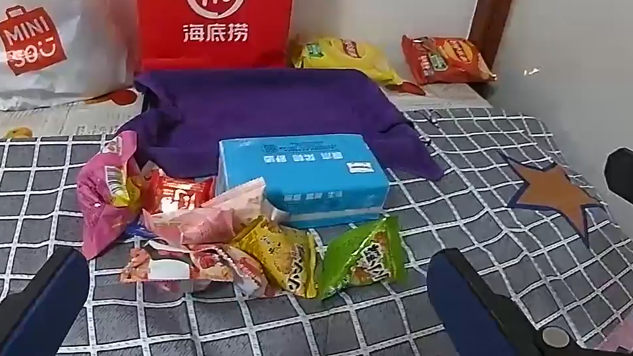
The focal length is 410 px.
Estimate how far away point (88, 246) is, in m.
0.336
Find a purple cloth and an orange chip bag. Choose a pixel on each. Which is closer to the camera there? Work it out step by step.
Purple cloth: at (266, 106), depth ≈ 57.5 cm
Orange chip bag: at (446, 60), depth ≈ 71.2 cm
Compare the depths: 57.5 < 71.2
Answer: purple cloth
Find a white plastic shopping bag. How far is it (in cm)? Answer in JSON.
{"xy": [35, 20], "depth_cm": 47.0}
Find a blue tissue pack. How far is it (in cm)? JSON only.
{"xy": [302, 178], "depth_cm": 36.5}
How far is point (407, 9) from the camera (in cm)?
73.7
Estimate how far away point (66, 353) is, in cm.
25.2
